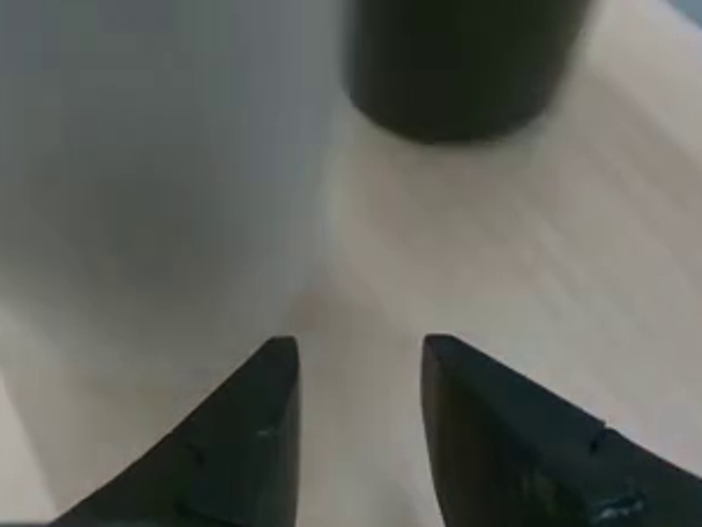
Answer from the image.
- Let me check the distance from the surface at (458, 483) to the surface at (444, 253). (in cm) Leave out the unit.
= 9.3
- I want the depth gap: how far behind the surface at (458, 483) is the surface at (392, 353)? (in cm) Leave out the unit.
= 7.6
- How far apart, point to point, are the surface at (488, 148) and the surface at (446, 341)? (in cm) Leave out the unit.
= 9.9
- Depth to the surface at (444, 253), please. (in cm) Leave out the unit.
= 17.9
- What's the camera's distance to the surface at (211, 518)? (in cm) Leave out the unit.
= 5.8
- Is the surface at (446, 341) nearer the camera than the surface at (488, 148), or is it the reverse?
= surface at (446, 341)
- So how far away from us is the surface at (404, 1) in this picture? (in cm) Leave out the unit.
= 15.8
